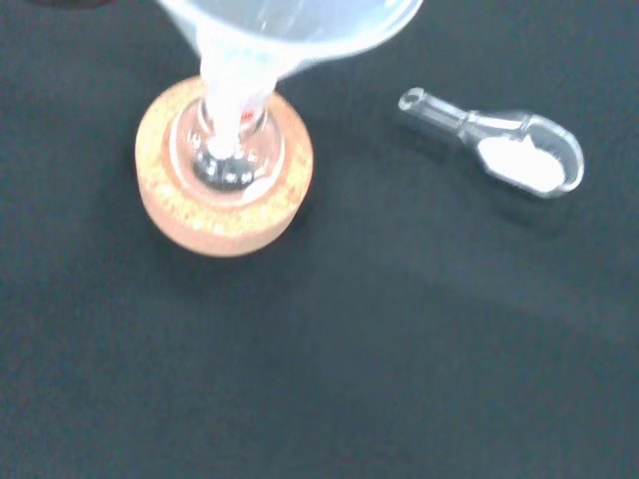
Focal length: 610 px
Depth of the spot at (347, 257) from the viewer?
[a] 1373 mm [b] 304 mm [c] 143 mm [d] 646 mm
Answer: b
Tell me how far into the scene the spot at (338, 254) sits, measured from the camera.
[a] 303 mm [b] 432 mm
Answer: a
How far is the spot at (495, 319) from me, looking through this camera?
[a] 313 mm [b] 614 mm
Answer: a
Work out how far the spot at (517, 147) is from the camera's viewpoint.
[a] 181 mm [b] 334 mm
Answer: b
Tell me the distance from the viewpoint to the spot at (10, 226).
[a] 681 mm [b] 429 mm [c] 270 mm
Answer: c
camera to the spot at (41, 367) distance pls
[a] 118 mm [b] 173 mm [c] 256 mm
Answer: c
